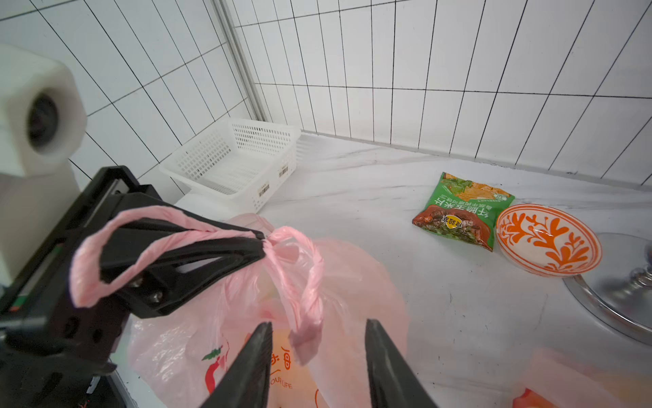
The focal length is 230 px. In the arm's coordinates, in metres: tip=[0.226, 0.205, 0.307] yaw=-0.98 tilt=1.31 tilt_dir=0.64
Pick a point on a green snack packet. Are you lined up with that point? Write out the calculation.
Green snack packet: at (465, 206)
Spot straight below the gripper: below the picture
Offset right in the picture ≈ 0.234 m
Offset up in the picture ≈ 0.279 m
Picture right, in the arm's axes = (cos(yaw), sin(yaw)) = (cos(-0.98), sin(-0.98)) = (0.557, -0.830)
Picture up, in the arm's axes = (-sin(yaw), cos(yaw)) = (0.830, 0.557)
Move = offset right × picture right + offset up × picture up = 0.234 × (0.557, -0.830) + 0.279 × (0.830, 0.557) = (0.362, -0.039) m
New position = tip + move = (0.226, 0.205) + (0.362, -0.039) = (0.588, 0.166) m
Distance to move = √(0.362² + (-0.039)²) = 0.364 m
Lined up (within 0.02 m)? 0.364 ≥ 0.02, so no
